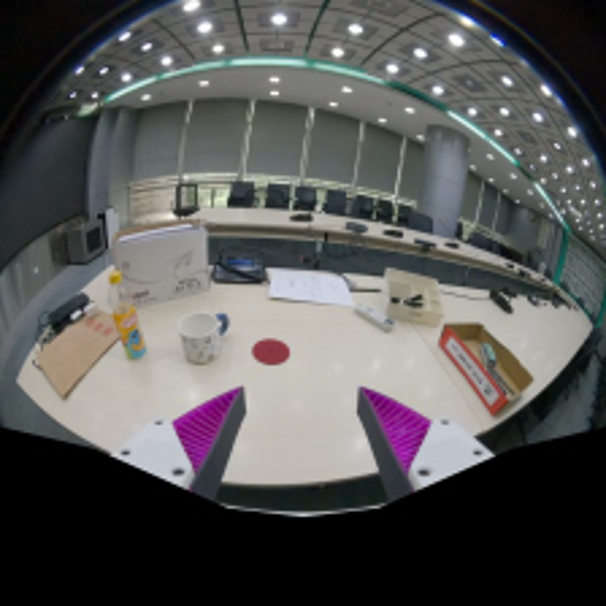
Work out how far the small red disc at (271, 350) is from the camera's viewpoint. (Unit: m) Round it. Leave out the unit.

0.6

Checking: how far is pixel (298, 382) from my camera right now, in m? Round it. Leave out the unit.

0.5

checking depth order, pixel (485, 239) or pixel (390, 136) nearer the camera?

pixel (485, 239)

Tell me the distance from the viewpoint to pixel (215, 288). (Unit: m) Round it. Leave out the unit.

0.8

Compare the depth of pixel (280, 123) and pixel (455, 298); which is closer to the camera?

pixel (455, 298)

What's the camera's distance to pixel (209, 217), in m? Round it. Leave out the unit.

2.0

